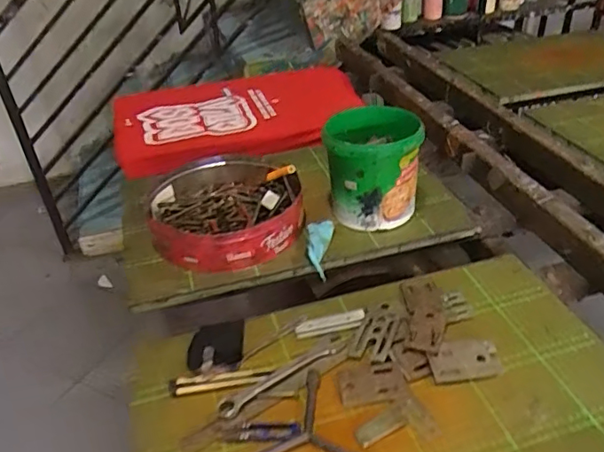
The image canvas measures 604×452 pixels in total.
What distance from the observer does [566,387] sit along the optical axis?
646mm

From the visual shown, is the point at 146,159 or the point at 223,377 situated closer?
the point at 223,377

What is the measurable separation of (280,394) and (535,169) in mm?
747

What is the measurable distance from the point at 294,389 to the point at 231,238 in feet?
0.875

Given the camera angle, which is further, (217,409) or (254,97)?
(254,97)

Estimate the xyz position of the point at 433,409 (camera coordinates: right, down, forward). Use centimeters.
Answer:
(15.4, 21.6, 62.6)

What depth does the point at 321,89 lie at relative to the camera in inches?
54.60

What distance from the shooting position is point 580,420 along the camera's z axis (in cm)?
60.6

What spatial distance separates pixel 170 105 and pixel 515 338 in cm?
104.0

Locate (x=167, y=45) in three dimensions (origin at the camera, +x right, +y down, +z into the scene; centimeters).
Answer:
(-54.1, -72.4, 224.3)

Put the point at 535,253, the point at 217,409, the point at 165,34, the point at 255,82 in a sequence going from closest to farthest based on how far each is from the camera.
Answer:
the point at 217,409 → the point at 535,253 → the point at 255,82 → the point at 165,34

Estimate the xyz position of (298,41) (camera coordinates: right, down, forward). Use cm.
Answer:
(-1.3, -73.3, 220.1)

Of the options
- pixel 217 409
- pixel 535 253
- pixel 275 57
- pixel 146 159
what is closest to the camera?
pixel 217 409

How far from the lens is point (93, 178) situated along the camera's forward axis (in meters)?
2.658

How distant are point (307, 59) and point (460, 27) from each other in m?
0.825

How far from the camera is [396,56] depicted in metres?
1.643

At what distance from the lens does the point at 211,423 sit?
0.633m

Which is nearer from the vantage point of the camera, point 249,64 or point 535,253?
point 535,253

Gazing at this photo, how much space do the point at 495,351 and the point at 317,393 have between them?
237 mm

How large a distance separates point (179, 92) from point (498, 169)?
867mm

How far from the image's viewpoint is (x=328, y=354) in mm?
705

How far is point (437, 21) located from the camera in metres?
2.556

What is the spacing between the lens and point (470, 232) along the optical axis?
0.932 meters
